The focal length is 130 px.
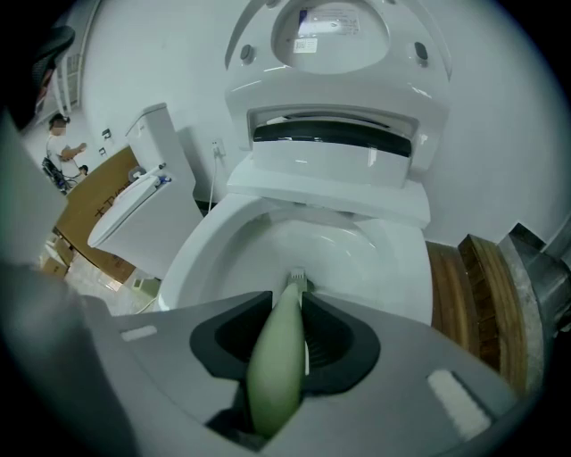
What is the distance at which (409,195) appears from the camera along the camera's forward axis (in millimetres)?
179

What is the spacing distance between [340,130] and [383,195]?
127 millimetres

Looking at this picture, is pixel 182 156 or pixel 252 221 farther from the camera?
pixel 182 156

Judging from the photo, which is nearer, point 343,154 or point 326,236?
point 343,154

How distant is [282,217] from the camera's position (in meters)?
0.334

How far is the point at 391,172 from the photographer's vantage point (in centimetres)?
17.6

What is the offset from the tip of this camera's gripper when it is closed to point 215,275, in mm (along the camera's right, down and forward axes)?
(-122, 34, 107)

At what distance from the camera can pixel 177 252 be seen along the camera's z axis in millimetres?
555

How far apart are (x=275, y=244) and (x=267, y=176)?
17.1 centimetres

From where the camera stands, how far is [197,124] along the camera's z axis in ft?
1.468

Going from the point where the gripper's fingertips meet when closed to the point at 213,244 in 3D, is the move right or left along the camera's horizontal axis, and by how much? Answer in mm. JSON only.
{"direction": "left", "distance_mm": 116}

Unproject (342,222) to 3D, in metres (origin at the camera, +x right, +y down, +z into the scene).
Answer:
(0.121, -0.008, 0.288)

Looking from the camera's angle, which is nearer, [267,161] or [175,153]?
[267,161]

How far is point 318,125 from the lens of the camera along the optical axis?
7.62 inches

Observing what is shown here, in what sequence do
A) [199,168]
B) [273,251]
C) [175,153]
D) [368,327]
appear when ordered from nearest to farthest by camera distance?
[368,327] → [273,251] → [175,153] → [199,168]

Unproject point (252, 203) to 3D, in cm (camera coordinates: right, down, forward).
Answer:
(-7.3, -4.5, 26.4)

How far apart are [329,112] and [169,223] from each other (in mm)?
701

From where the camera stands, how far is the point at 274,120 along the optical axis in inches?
8.70

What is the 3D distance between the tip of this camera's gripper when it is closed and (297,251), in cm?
24.1

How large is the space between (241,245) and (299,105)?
294 mm

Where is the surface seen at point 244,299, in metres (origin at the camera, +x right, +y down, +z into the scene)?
(-0.031, 0.051, 0.085)

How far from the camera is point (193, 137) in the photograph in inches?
19.56

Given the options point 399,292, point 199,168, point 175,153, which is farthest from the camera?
point 199,168

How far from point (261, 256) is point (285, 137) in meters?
0.268

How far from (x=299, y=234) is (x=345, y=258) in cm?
12.7

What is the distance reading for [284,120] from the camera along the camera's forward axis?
0.216 m

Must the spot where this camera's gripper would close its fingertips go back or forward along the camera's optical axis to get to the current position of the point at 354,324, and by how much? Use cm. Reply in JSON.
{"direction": "back", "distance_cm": 5.0}
